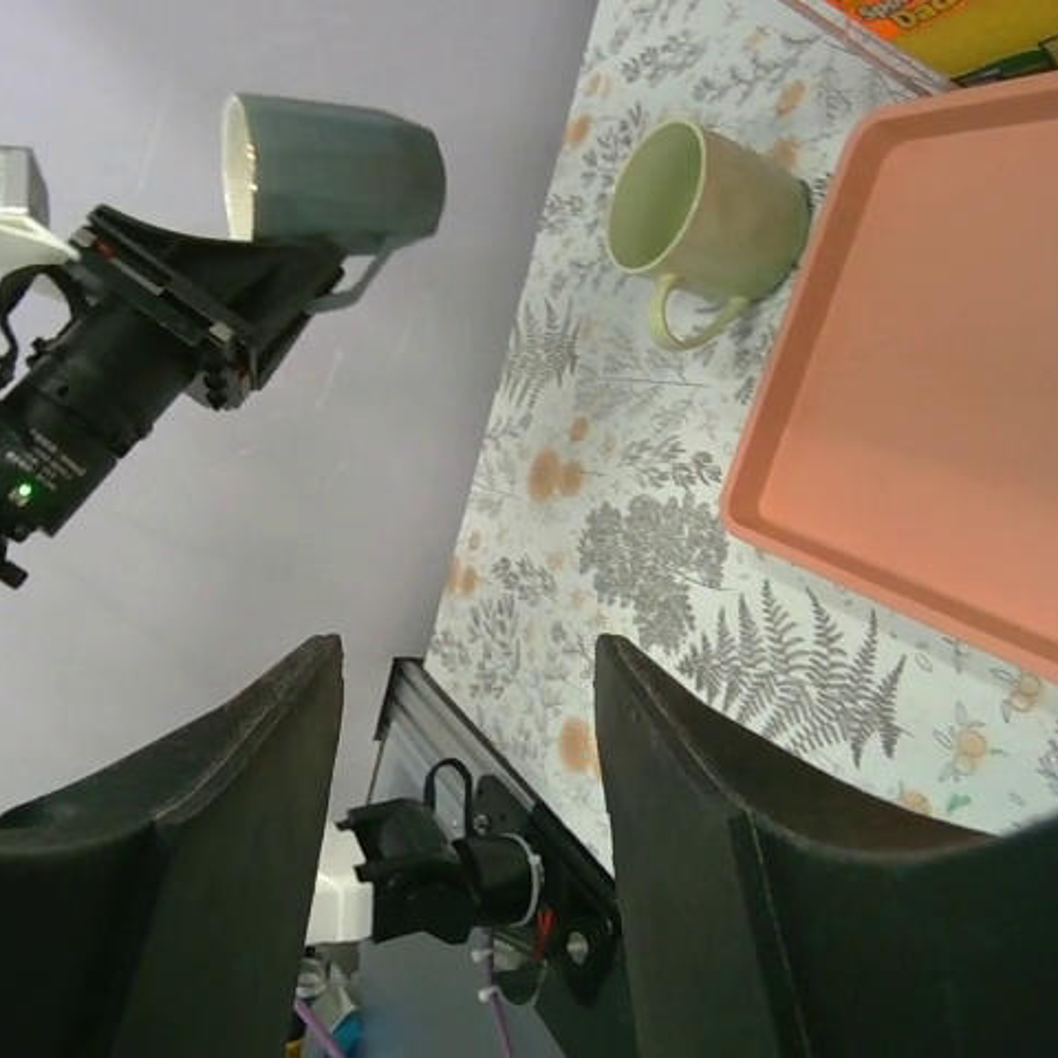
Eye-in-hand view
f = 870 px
To sit at the horizontal centre of the frame, the tray near (962, 446) should move left.
The way the mug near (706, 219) must go, vertically in the frame, to land at the tray near (962, 446) is down.
In the image, the mug is, relative to the tray near (962, 446), on the left.
